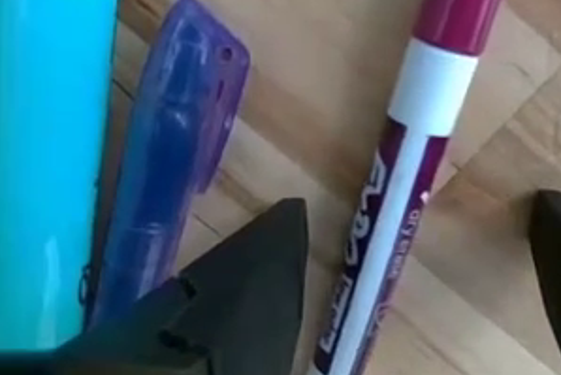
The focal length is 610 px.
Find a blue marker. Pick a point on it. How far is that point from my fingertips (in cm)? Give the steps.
Where the fingertips would meet: pixel (426, 220), depth ≈ 10.9 cm
Blue marker: pixel (196, 66), depth ≈ 8.6 cm
Ahead = object depth − fingertip depth = 8.6 − 10.9 = -2.3 cm
Right of the fingertips ≈ -3.4 cm
Down from the fingertips ≈ -2.5 cm
Distance = √(ahead² + right² + down²) = √((-2.3)² + (-3.4)² + (-2.5)²) = 4.8 cm
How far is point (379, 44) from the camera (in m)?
0.094
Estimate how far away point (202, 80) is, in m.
0.087
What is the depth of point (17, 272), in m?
0.084
